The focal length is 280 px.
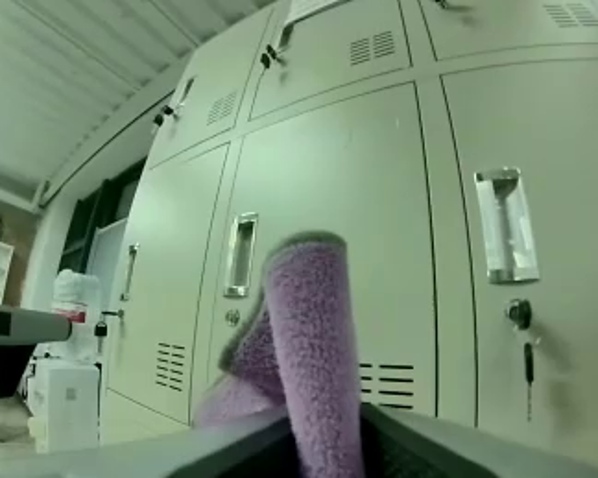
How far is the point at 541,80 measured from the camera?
21.5cm

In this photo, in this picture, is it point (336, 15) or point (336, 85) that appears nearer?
point (336, 85)

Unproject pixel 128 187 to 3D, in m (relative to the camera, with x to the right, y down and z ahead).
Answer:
(-1.932, -0.598, 2.973)

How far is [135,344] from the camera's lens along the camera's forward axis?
418 millimetres

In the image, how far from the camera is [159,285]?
425 millimetres

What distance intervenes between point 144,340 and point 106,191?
11.217 feet

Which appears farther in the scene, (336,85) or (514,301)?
(336,85)

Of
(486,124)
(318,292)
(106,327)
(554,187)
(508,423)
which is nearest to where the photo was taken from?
(318,292)

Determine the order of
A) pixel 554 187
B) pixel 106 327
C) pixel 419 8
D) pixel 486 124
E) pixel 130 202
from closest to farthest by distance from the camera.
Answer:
1. pixel 554 187
2. pixel 486 124
3. pixel 419 8
4. pixel 106 327
5. pixel 130 202

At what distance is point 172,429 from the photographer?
0.321 m

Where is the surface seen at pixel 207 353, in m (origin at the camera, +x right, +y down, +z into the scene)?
(-0.116, 0.139, 0.326)

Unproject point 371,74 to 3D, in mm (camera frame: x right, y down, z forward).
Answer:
(92, -223, 340)

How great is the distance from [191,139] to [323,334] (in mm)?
546

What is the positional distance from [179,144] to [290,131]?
0.293m

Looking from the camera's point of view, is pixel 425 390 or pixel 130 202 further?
pixel 130 202

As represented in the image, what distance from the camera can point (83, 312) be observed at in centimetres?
131.4

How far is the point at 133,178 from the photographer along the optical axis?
2.972 metres

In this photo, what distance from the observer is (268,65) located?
1.451 feet

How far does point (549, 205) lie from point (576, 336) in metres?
0.112

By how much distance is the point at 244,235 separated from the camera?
0.355 meters

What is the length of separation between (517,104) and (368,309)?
263mm

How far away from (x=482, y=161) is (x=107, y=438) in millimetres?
716

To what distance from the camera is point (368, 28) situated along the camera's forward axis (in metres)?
0.384
